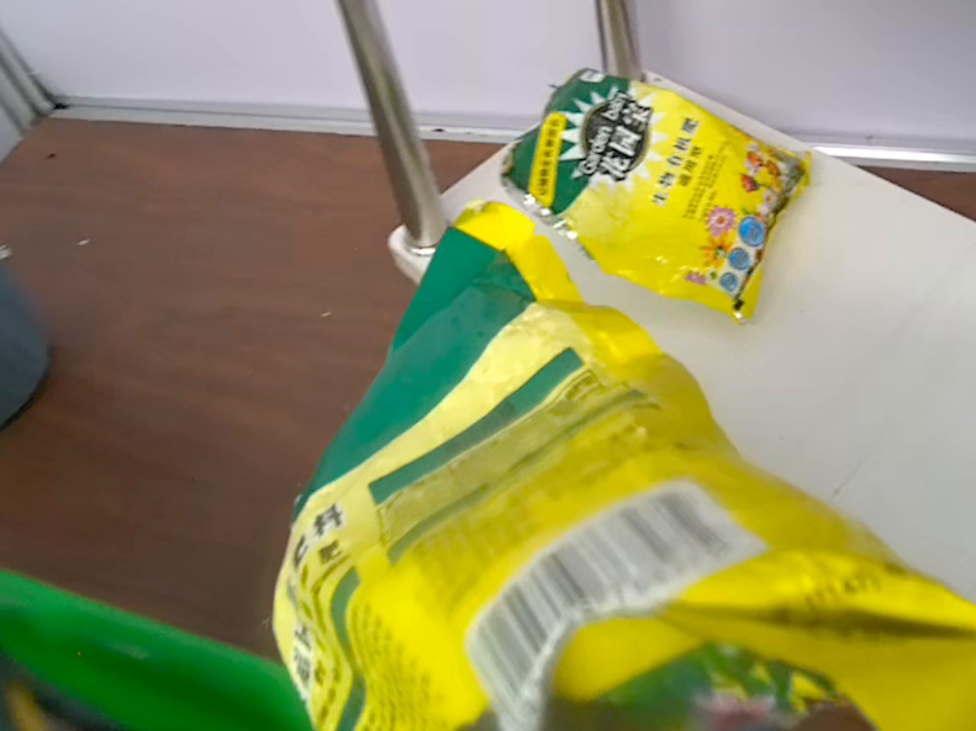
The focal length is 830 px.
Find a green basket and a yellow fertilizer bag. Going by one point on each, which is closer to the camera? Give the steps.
Green basket: at (174, 687), depth ≈ 30.5 cm
Yellow fertilizer bag: at (643, 174), depth ≈ 40.7 cm
Depths: 30.5 < 40.7
Closer to the camera: green basket
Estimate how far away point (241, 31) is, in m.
0.624
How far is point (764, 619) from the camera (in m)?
0.084
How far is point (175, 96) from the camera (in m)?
0.699
